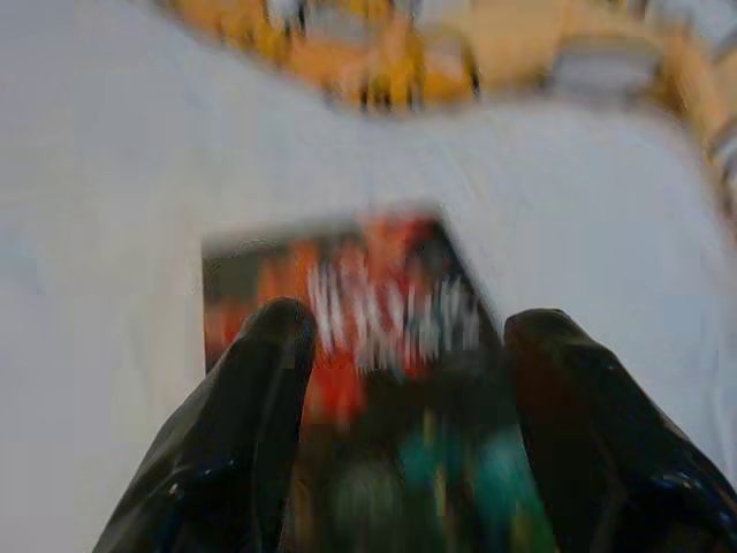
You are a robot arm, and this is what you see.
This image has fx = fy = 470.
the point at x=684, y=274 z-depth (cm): 31.6
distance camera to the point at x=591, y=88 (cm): 40.1
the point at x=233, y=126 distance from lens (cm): 45.3
